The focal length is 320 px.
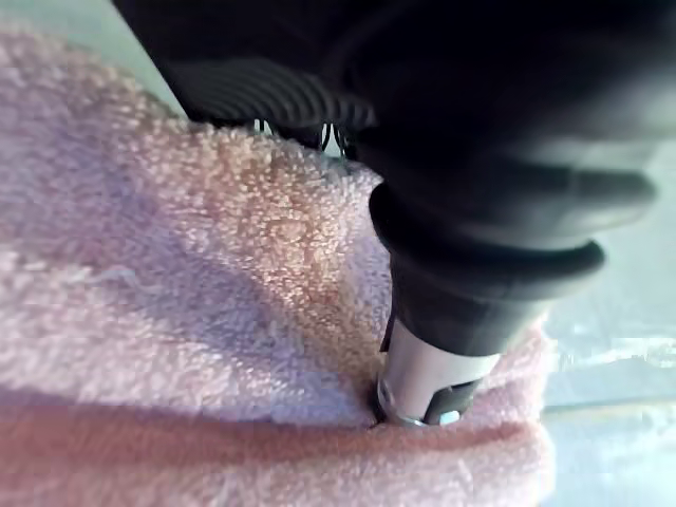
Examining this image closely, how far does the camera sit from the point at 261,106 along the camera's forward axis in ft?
0.279

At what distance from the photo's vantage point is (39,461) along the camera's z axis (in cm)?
9.7

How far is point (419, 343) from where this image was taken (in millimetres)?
83

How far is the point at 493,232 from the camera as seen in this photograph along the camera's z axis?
5.5 cm

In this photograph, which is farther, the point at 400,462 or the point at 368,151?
the point at 400,462

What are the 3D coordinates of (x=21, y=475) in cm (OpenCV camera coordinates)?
(-9.7, 6.3, 9.4)

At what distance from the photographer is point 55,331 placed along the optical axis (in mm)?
109

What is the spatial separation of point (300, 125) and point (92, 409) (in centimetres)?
11.4

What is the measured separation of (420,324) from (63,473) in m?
0.117

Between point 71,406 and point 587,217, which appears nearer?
point 587,217

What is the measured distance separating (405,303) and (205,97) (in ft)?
0.265

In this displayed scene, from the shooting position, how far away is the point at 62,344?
108 millimetres

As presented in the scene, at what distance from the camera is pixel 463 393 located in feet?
0.294

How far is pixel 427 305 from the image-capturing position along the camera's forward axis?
71 mm

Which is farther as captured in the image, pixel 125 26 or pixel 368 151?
pixel 125 26

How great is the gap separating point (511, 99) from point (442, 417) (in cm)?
8.0

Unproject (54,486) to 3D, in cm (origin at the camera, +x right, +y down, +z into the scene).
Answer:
(-8.8, 6.7, 9.5)

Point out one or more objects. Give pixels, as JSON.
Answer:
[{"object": "pink cloth", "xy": [158, 264]}]
